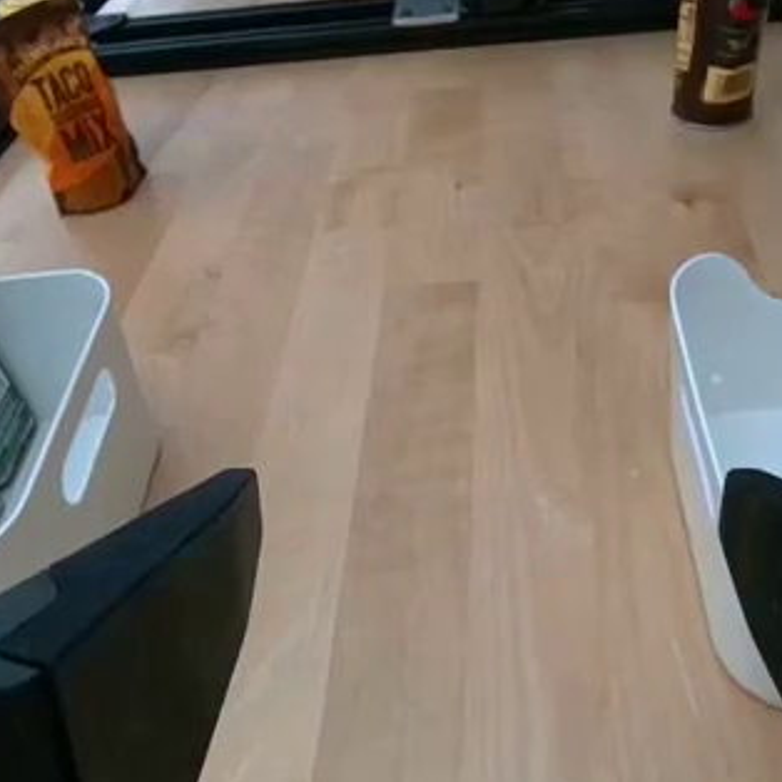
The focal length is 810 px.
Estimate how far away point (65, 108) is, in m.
0.467
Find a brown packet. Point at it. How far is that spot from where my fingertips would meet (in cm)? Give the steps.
Where the fingertips would meet: at (489, 518), depth ≈ 11.0 cm
Brown packet: at (28, 53), depth ≈ 44.8 cm
Forward = object depth − fingertip depth = 44.8 − 11.0 = 33.8 cm
Right of the fingertips ≈ -22.6 cm
Down from the fingertips ≈ -20.0 cm
Distance = √(forward² + right² + down²) = √(33.8² + (-22.6)² + (-20.0)²) = 45.3 cm
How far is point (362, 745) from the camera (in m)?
0.258
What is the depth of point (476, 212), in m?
0.457
